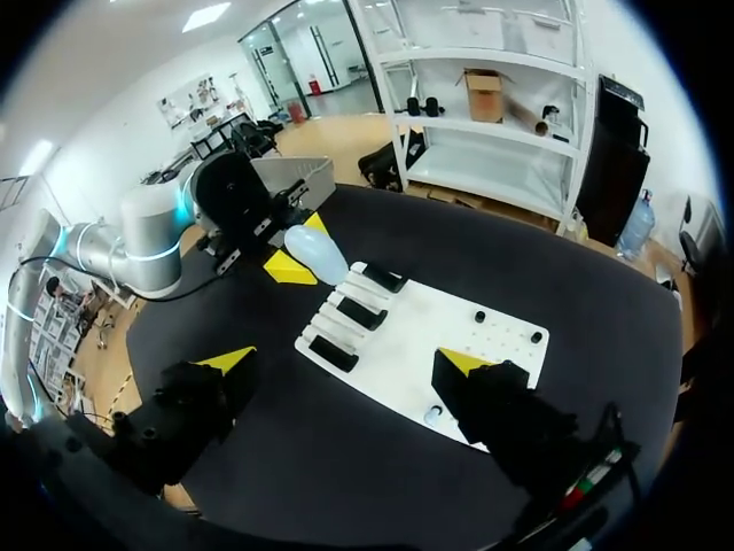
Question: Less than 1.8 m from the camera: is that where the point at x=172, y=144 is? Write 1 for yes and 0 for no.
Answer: 0

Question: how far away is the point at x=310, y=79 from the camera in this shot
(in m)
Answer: Roughly 3.165 m.

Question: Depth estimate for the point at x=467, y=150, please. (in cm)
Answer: It's 153.3 cm away.

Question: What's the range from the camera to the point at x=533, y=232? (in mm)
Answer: Roughly 317 mm from the viewpoint.

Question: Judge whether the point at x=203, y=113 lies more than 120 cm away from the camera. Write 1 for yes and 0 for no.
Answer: 1

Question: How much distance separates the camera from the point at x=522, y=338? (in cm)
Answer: Estimated at 22.8 cm.

